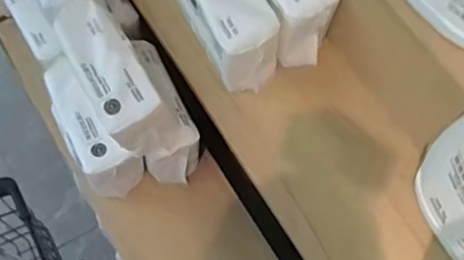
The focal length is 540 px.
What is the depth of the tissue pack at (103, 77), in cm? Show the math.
Edges: (67, 2), (146, 152)
Physical size ≈ 21.9 cm
Size in pixels = √((146 − 67)² + (152 − 2)²) = 170 px
Distance = focal length × physical size / size in pixels = 540 × 21.9 / 170 = 69.6 cm
